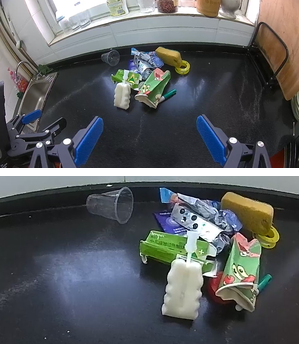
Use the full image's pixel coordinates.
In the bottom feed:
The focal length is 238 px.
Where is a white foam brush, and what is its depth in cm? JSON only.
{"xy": [183, 289], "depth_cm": 31.8}
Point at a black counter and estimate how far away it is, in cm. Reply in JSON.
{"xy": [90, 330], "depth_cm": 32.9}
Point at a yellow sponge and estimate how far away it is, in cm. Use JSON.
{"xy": [246, 211], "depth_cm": 37.0}
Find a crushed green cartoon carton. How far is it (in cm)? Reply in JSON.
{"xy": [241, 276], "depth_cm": 30.3}
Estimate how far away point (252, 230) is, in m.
0.40
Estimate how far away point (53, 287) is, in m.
0.37
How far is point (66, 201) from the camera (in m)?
0.46
